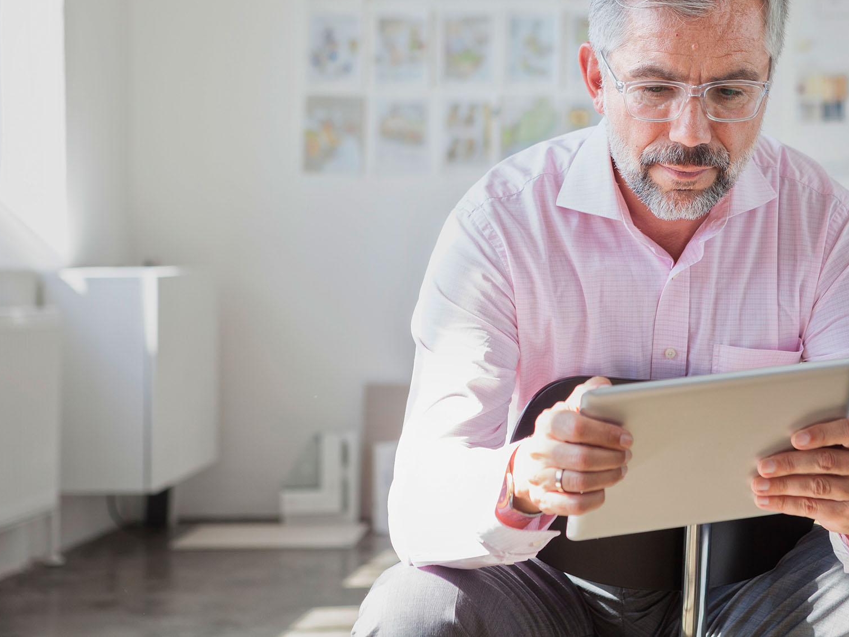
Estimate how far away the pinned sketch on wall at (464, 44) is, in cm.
404.7
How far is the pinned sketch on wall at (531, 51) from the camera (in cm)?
403.5
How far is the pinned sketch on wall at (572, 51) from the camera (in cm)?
403.5
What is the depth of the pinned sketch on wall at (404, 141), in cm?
402.7
